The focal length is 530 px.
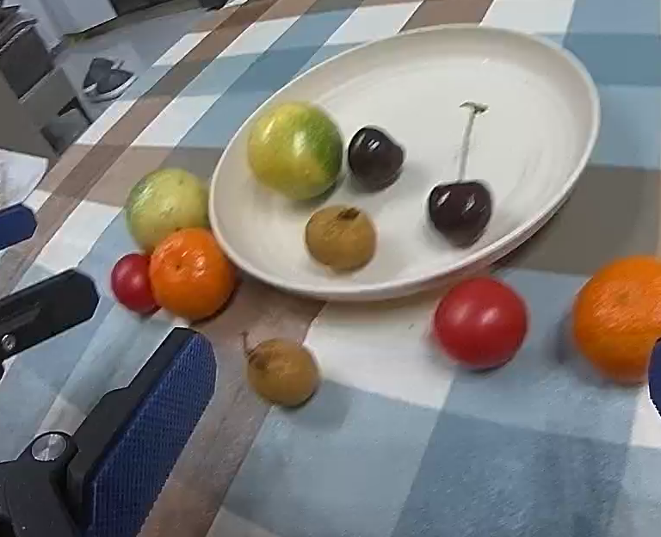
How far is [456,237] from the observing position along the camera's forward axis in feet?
0.681

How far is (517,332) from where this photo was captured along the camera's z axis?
16.2 cm

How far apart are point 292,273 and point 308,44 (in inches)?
10.21

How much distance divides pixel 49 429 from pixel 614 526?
0.260 meters

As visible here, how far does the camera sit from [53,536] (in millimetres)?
59

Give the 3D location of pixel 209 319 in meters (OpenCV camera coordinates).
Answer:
(-0.058, 0.025, 0.250)

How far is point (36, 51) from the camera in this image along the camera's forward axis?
1.589 metres

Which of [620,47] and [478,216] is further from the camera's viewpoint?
[620,47]

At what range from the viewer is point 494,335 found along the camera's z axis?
162mm

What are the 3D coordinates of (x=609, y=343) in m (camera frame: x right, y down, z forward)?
(0.080, 0.024, 0.139)

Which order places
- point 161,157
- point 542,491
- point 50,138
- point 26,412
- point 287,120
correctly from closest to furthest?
point 542,491, point 287,120, point 26,412, point 161,157, point 50,138

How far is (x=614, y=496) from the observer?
5.23 inches

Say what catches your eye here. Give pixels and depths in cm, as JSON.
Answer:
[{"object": "yellow-green fruit", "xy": [293, 150], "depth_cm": 23.6}, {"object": "small brown longan", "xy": [281, 371], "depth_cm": 18.7}]

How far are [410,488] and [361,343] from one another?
6.3cm

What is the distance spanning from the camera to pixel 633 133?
217mm

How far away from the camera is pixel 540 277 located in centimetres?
19.3

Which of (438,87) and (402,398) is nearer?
(402,398)

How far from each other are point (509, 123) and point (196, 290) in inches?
6.78
